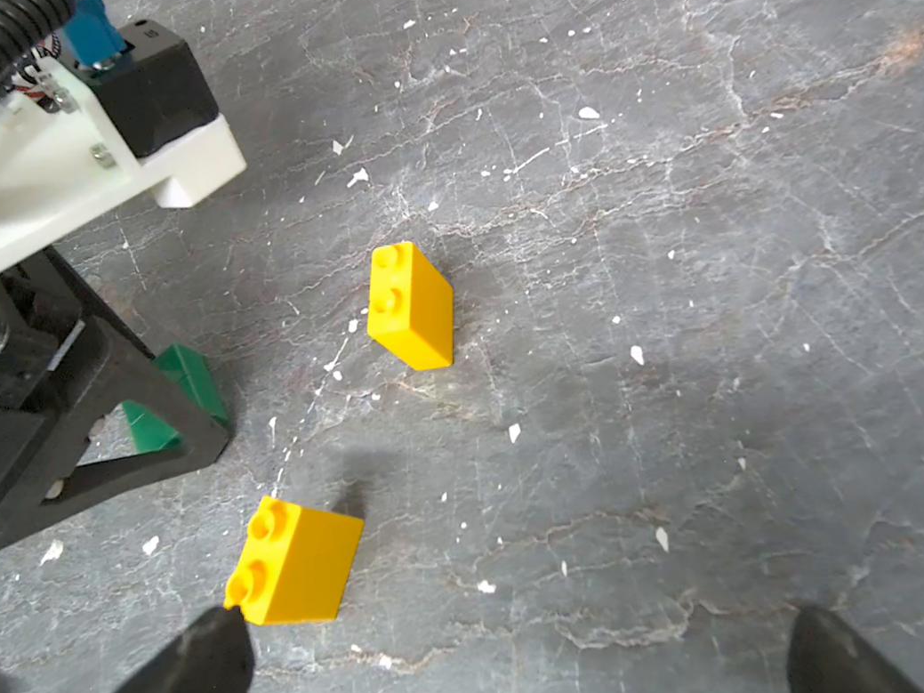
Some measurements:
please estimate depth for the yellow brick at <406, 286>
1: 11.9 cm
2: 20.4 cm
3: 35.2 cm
2

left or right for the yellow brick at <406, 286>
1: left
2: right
1

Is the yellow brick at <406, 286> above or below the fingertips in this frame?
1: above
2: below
1

